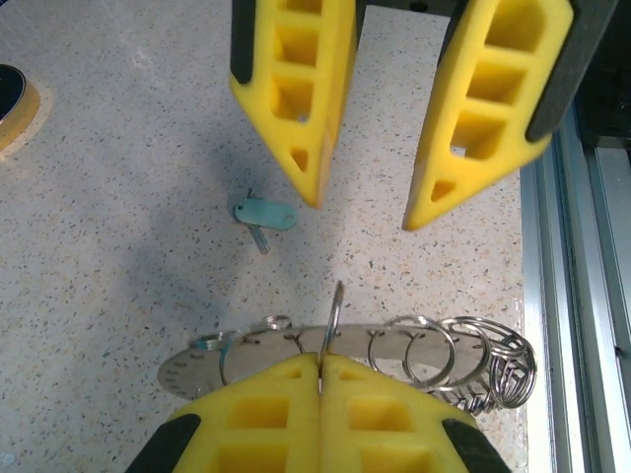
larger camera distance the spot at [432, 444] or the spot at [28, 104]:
the spot at [28, 104]
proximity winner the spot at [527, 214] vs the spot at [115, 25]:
the spot at [527, 214]
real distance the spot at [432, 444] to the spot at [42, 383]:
27.6cm
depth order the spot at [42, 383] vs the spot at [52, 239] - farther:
the spot at [52, 239]
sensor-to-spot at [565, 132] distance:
30.6cm
